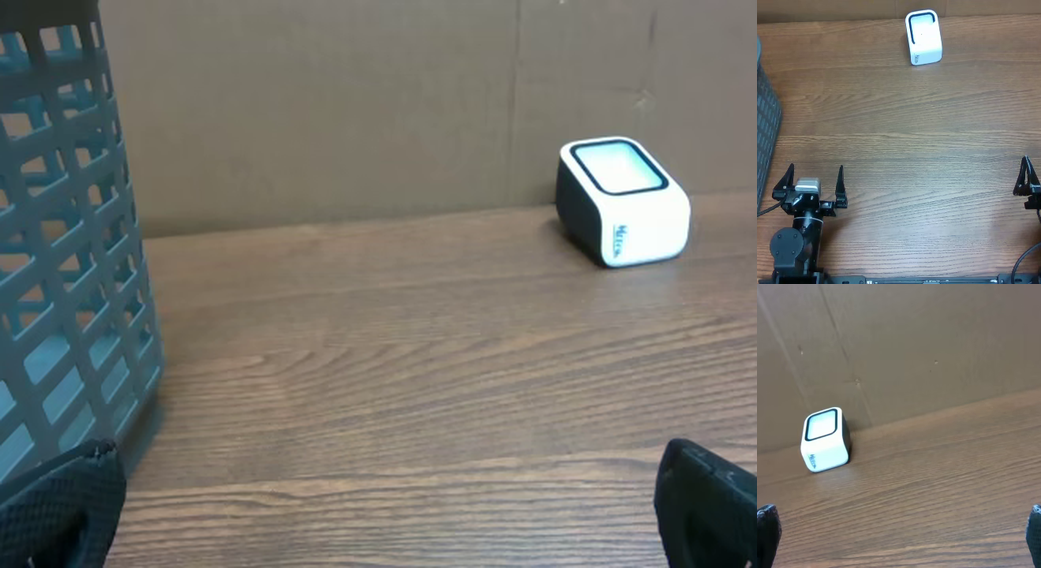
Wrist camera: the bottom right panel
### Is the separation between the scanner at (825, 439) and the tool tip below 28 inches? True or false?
True.

